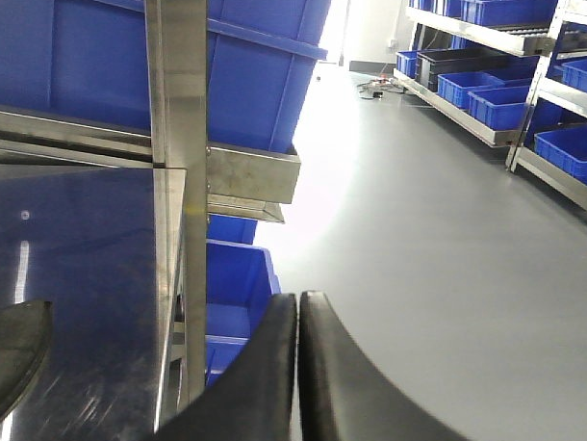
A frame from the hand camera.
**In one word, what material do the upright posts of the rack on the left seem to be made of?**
Metal

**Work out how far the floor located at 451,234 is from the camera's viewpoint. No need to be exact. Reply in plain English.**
That's 2.4 meters.

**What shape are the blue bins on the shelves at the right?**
The blue bins are rectangular and box-like.

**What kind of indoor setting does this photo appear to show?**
A storage area with shelving

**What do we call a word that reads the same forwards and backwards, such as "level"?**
A word that reads the same in both directions is called a palindrome.

